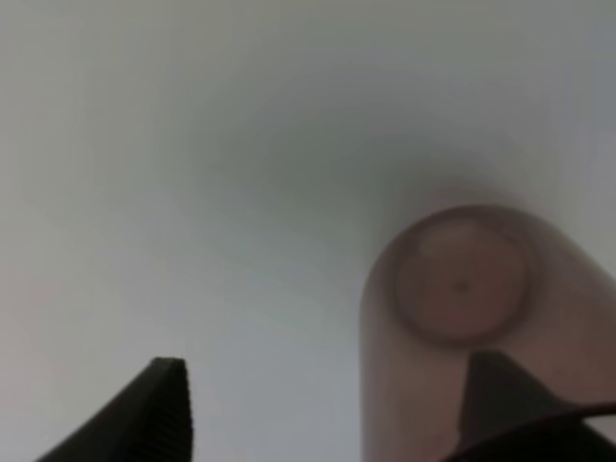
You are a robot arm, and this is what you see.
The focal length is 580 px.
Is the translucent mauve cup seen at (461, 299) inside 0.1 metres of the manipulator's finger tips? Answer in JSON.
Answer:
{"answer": true}
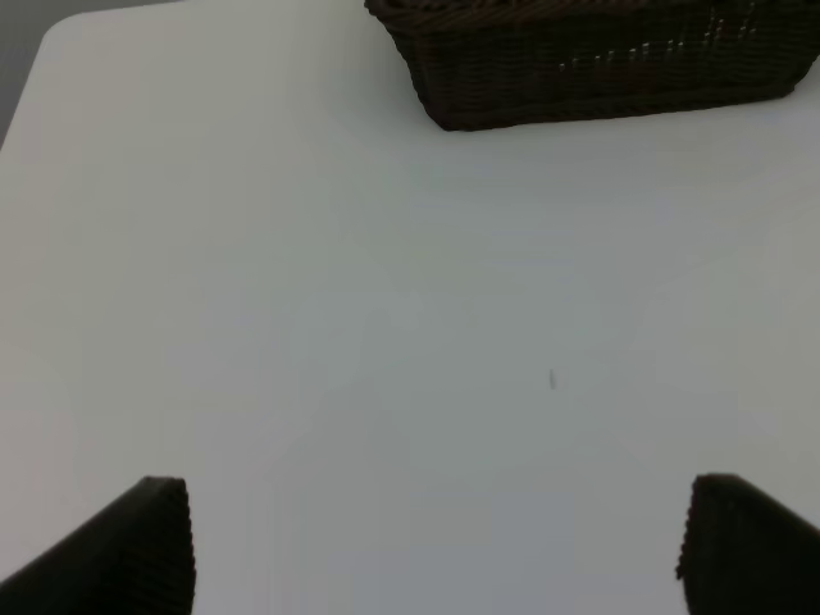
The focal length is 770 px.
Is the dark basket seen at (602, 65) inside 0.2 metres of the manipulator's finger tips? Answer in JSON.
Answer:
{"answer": false}
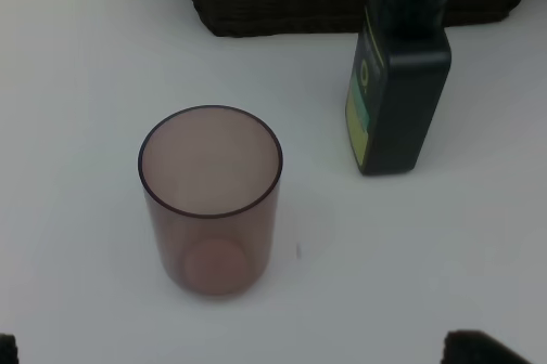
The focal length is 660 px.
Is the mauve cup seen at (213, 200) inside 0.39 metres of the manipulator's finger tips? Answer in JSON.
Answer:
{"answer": true}
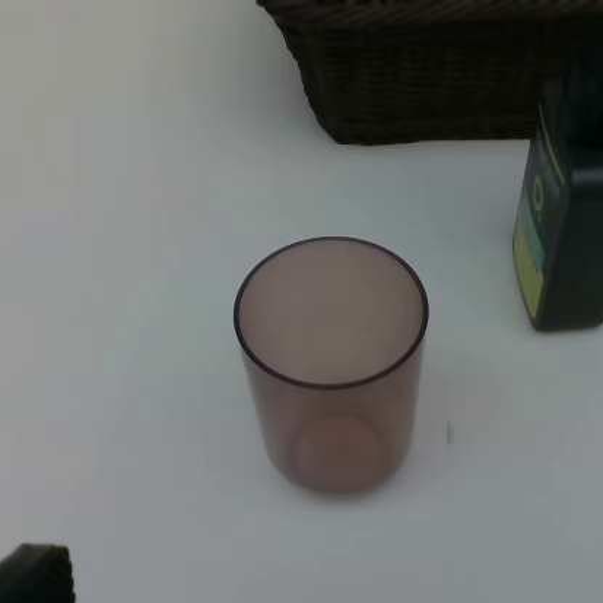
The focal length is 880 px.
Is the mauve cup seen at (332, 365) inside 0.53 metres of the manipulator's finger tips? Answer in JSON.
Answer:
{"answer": true}
